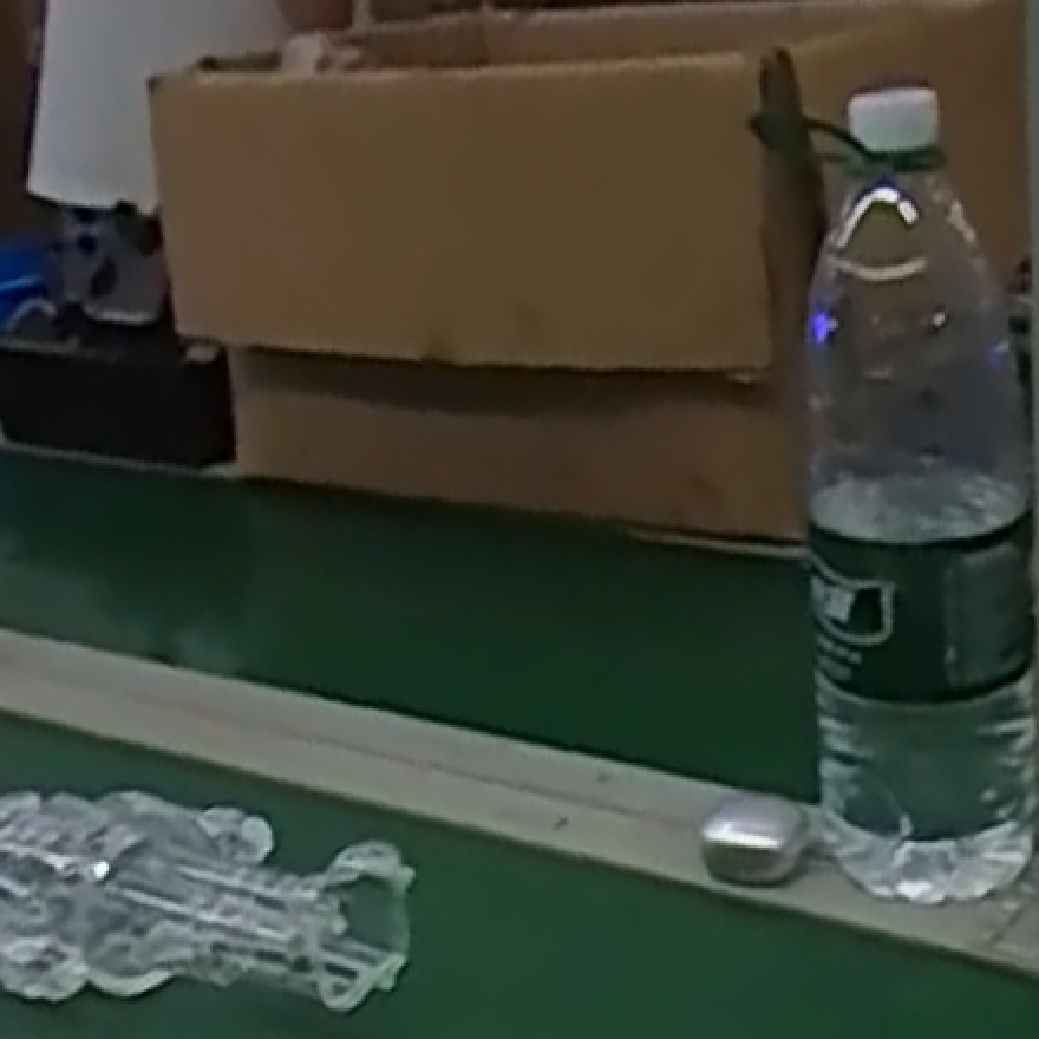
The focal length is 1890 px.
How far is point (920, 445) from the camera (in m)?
0.711
